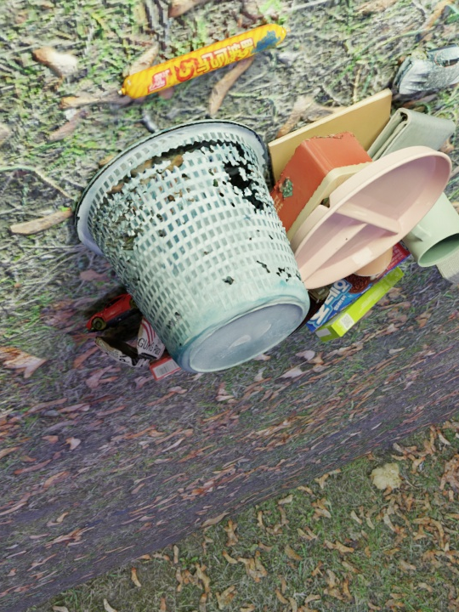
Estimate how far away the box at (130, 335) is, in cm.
105.8
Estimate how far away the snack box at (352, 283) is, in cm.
122.0
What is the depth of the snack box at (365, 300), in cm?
128.8
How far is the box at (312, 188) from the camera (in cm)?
91.1
